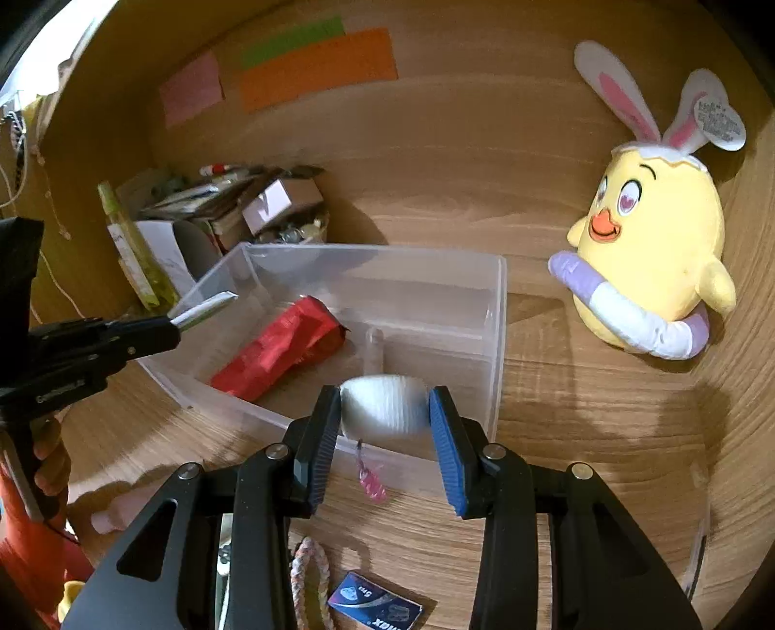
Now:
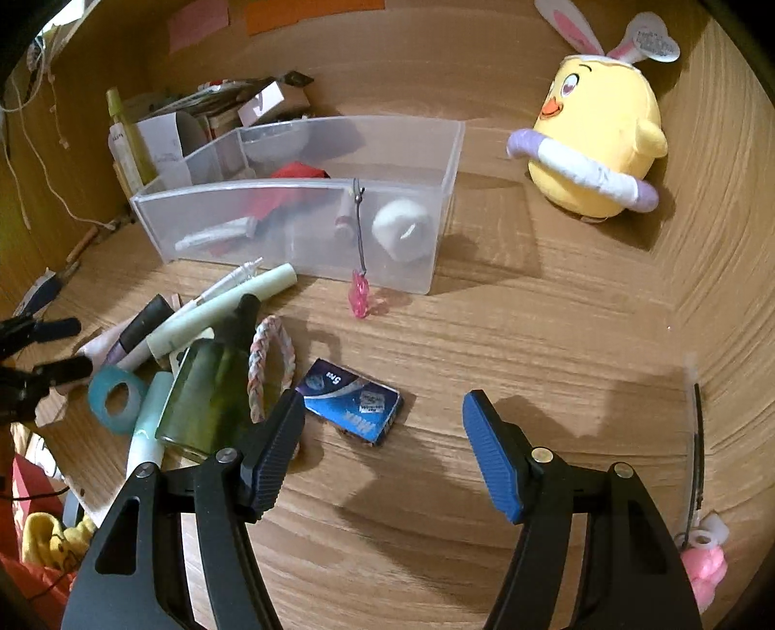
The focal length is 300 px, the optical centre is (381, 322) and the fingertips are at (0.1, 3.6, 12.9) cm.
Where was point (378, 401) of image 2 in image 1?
[404, 613]
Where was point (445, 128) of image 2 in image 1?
[484, 264]
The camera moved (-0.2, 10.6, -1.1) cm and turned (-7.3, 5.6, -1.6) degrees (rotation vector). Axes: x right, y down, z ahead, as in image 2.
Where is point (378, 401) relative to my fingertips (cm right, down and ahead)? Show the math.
Same point in image 1: (404, 613)
Lens distortion: too large to triangulate
Depth by eye ≈ 13.4 cm
Right of the camera = (x - centre x) · depth / focal length = (378 - 381) · 13.4 / 300 = -0.1 cm
Down from the camera = (y - centre y) · depth / focal length = (401 - 322) · 13.4 / 300 = 3.5 cm
From the fingertips = (right, down, depth) - fingertips = (-0.1, 3.5, 13.4) - (0.1, 3.6, 12.9) = (-0.2, -0.1, 0.5) cm
Between the fingers? yes
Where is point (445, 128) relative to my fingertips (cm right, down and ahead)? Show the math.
Same point in image 1: (484, 264)
Lens distortion: too large to triangulate
Depth by eye ≈ 22.5 cm
Right of the camera ≈ 5.7 cm
Down from the camera ≈ -17.5 cm
From the fingertips = (right, down, depth) - fingertips = (5.7, -17.5, 22.5) - (0.1, 3.6, 12.9) = (5.6, -21.1, 9.6) cm
Between the fingers? no
